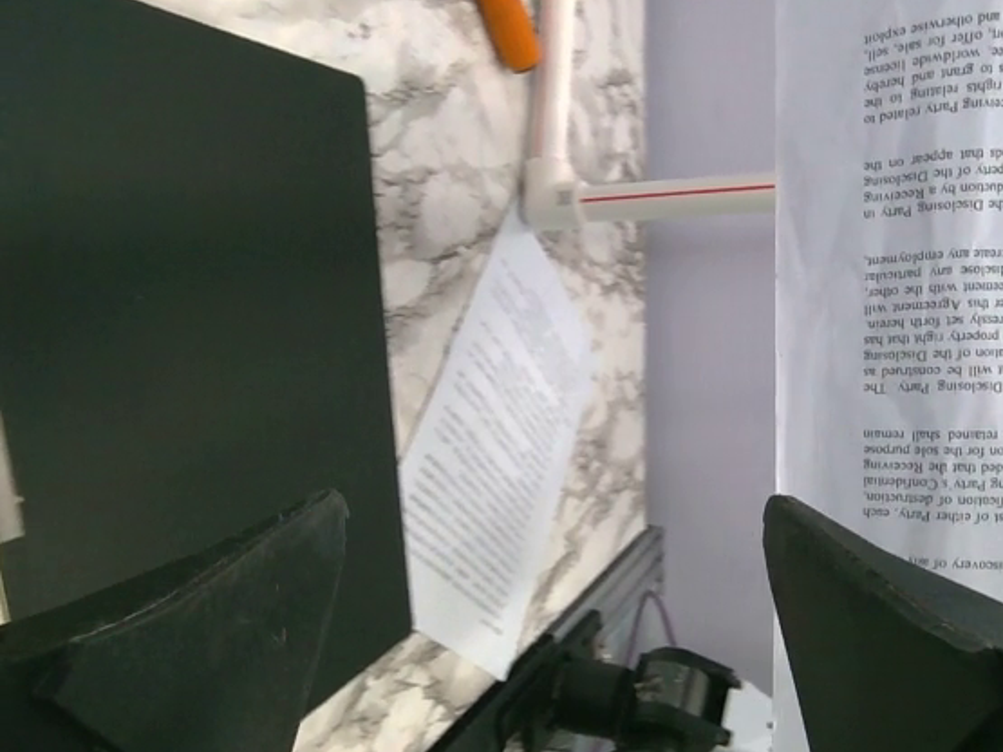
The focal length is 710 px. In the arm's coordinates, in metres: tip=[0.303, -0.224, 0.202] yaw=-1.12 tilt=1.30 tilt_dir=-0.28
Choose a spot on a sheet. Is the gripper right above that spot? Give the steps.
Sheet: pixel (483, 469)
Spot straight below the gripper: (15, 463)
Gap right in the picture ≈ 0.290 m
Gap up in the picture ≈ -0.041 m
Picture right, in the arm's axes = (cos(yaw), sin(yaw)) = (cos(-1.12), sin(-1.12)) = (0.436, -0.900)
Picture up, in the arm's axes = (-sin(yaw), cos(yaw)) = (0.900, 0.436)
Move = gap right × picture right + gap up × picture up = 0.290 × (0.436, -0.900) + (-0.041) × (0.900, 0.436) = (0.090, -0.279) m
Goal = tip + move = (0.303, -0.224) + (0.090, -0.279) = (0.393, -0.503) m
Distance to move = √(0.090² + (-0.279)²) = 0.293 m
Lined up (within 0.02 m)? 0.293 ≥ 0.02, so no
